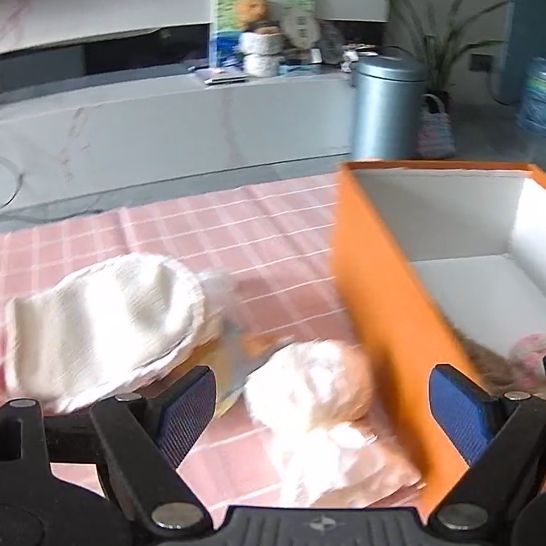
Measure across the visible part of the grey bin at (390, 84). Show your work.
Real size ≈ 22.5 cm
Edge pixels: (354, 107), (421, 109)
Size in the image = sqrt((421 - 354)^2 + (109 - 107)^2) = 67 px
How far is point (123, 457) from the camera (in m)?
0.073
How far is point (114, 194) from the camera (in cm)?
144.6
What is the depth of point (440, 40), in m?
1.992
